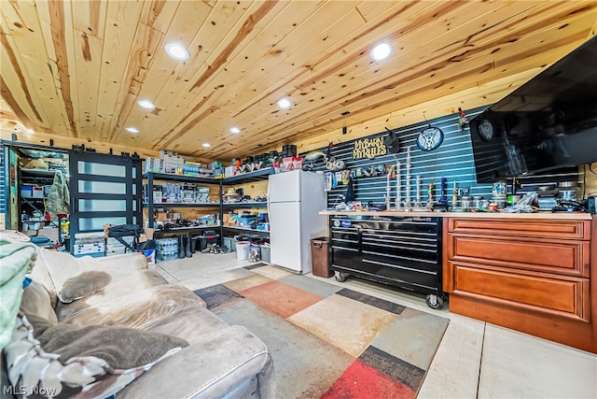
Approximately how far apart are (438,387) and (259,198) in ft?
13.2

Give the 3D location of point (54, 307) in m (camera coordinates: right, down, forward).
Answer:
(-1.47, 0.65, 1.34)

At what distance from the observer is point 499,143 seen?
211 cm

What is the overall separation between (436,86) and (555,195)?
1496mm

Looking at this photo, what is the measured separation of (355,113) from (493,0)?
178cm

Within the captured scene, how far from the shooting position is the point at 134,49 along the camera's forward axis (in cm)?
179

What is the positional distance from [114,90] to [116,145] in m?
2.60

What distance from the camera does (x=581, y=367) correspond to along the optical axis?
1.44 m

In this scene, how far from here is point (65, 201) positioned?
4.28 metres

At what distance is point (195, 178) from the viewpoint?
5250 millimetres

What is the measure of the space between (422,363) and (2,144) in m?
5.90

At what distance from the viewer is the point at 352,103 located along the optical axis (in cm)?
284

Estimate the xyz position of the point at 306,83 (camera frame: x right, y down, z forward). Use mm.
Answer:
(85, -1233, 2371)

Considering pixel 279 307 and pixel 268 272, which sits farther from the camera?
pixel 268 272

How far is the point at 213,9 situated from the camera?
1.46m

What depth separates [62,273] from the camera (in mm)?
1582

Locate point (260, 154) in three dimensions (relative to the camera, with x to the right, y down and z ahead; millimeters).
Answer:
(-848, -1005, 4992)

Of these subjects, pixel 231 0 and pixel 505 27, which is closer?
pixel 231 0

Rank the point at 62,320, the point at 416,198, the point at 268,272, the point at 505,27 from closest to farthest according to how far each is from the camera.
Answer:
the point at 62,320, the point at 505,27, the point at 416,198, the point at 268,272

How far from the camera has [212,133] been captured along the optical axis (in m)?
3.86

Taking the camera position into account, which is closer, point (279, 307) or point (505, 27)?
point (505, 27)

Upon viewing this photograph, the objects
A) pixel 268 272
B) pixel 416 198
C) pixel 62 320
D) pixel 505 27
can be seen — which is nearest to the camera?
pixel 62 320

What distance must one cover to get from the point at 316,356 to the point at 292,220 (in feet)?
7.05
